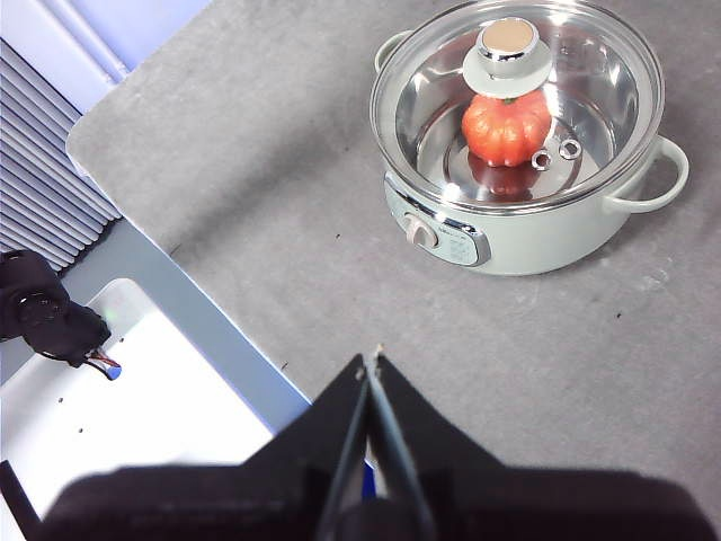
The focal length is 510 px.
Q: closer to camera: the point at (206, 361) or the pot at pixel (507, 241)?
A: the pot at pixel (507, 241)
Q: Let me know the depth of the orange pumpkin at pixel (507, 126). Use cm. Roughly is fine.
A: 46 centimeters
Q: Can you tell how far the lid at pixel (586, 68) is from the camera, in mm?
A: 469 millimeters
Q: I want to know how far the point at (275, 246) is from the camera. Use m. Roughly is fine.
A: 0.60 meters
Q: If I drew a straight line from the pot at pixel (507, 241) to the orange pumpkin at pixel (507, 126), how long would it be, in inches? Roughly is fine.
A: 4 inches
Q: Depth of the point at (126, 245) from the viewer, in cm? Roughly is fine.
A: 161 centimeters
